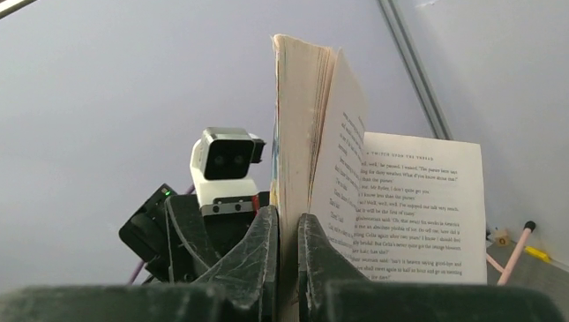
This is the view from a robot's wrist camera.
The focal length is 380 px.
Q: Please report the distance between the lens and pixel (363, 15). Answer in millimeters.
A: Around 829 millimeters
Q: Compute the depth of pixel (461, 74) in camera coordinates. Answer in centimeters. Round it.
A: Around 76 centimeters
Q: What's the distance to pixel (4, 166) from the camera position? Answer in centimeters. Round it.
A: Around 71 centimeters
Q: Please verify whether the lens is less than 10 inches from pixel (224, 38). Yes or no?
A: No
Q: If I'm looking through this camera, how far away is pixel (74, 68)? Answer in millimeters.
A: Around 714 millimeters
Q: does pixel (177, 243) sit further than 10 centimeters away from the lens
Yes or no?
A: Yes
